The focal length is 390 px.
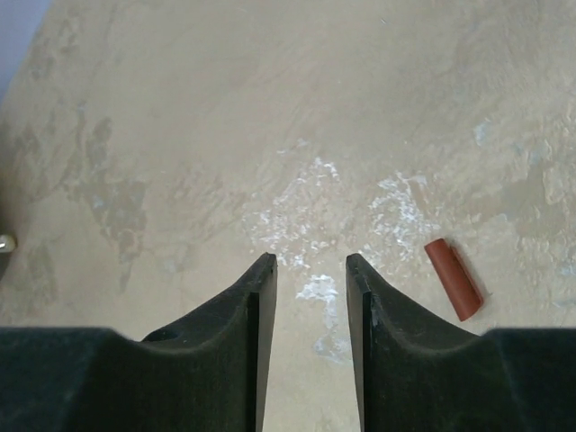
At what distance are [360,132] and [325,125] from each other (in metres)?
0.03

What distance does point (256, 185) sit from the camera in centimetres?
27.9

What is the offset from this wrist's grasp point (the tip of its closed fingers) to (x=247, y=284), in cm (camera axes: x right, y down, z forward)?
(-2.0, 0.1, -3.9)

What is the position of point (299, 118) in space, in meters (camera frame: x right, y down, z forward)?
(0.008, -0.063, 0.253)

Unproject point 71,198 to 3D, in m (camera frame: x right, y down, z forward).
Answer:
(-0.244, -0.020, 0.455)

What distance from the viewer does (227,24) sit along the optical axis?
0.945ft

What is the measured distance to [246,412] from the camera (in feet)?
0.30

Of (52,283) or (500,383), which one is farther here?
(52,283)

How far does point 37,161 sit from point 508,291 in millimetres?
541

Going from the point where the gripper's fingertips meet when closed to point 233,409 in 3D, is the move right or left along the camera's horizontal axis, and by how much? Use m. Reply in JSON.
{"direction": "left", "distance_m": 0.020}

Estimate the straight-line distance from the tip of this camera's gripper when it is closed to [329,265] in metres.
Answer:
0.10

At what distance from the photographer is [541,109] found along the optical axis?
169 mm

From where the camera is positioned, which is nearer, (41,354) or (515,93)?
(41,354)

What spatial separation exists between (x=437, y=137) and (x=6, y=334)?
19.9cm

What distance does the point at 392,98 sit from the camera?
0.21 metres

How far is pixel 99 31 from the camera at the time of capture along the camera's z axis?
1.307 ft

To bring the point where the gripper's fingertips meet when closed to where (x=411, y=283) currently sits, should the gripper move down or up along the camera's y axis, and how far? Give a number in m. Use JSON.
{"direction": "down", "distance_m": 0.020}

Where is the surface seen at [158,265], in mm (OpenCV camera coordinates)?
(-116, 44, 359)

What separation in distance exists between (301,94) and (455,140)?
10.4cm

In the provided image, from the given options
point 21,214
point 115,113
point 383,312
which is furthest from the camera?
point 21,214

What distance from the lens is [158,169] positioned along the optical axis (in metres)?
0.35

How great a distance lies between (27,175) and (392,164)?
50.5 cm

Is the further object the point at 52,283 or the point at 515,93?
the point at 52,283

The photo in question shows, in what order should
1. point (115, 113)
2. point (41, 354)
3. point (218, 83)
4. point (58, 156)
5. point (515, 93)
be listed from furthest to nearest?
1. point (58, 156)
2. point (115, 113)
3. point (218, 83)
4. point (515, 93)
5. point (41, 354)

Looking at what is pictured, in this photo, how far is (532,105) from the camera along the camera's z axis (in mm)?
171

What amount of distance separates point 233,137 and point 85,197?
0.23 m

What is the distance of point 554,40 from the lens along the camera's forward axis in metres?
0.16
